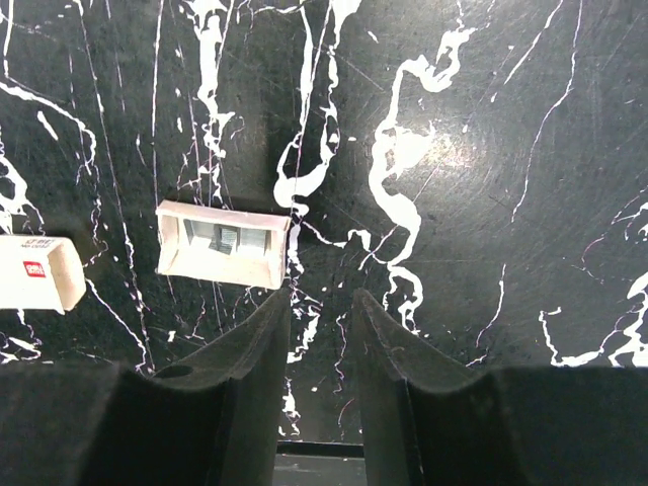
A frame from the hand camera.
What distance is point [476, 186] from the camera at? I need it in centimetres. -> 17 centimetres
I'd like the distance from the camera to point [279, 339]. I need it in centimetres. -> 12 centimetres
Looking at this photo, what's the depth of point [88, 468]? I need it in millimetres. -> 30 millimetres
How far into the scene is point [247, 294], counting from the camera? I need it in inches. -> 8 inches
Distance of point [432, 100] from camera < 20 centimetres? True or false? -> true
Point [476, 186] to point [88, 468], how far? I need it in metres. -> 0.16 metres
